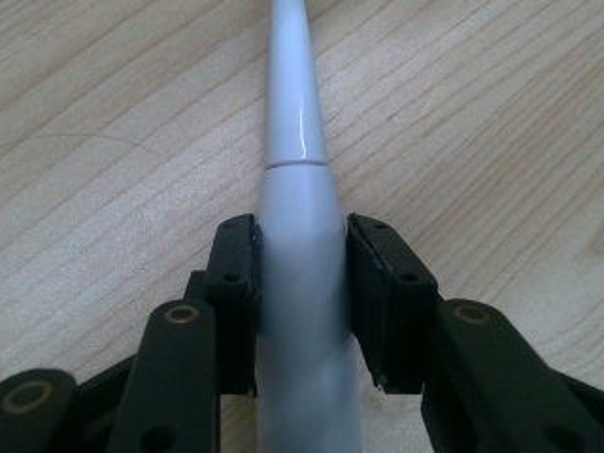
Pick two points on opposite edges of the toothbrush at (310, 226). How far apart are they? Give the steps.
Real size ≈ 1.8 cm
Edge pixels: (261, 226), (342, 226)
Size in the image = 342 - 261 = 81 px
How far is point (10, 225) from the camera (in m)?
0.109
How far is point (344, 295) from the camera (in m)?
0.087
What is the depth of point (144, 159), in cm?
11.1
